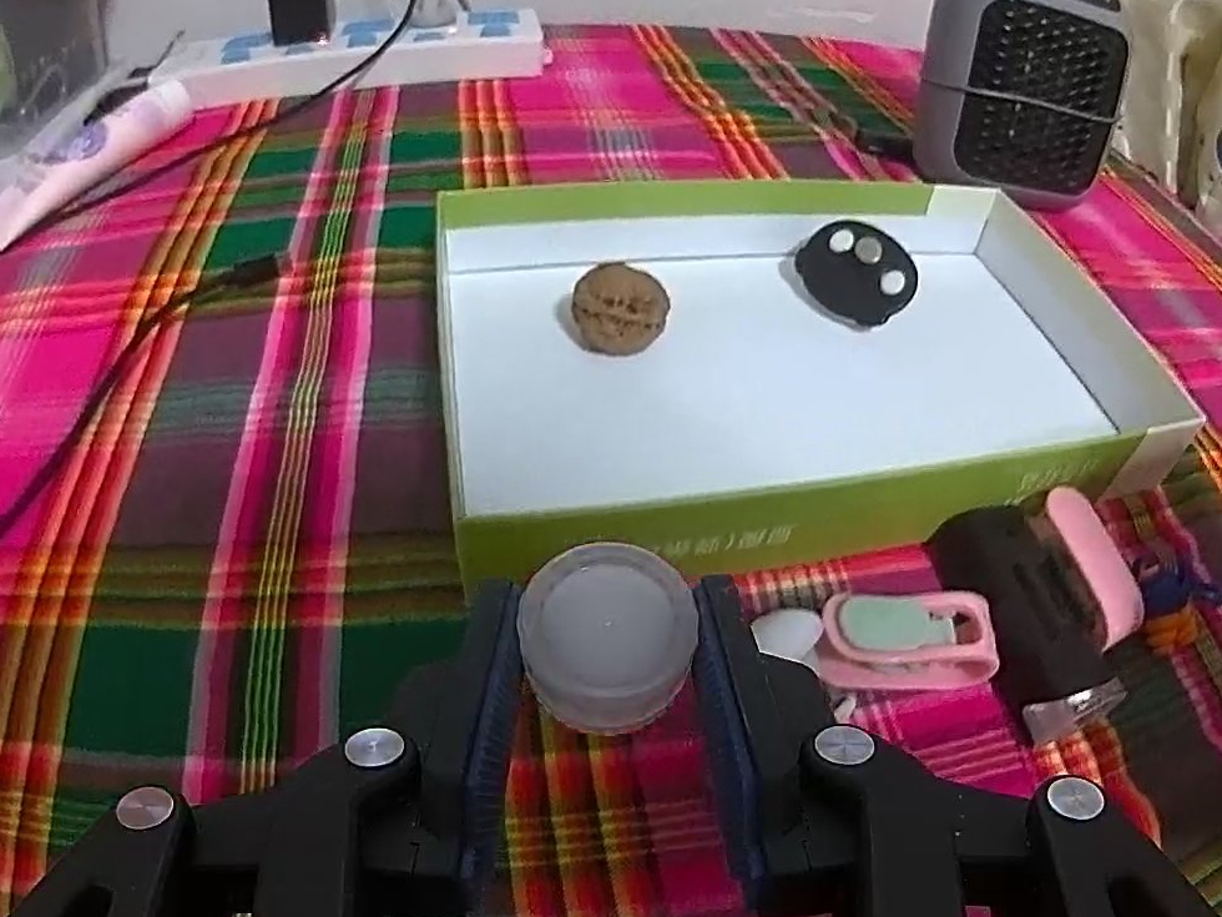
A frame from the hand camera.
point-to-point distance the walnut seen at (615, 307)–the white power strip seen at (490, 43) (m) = 0.271
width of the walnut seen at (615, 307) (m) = 0.030
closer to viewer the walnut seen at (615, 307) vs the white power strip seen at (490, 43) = walnut
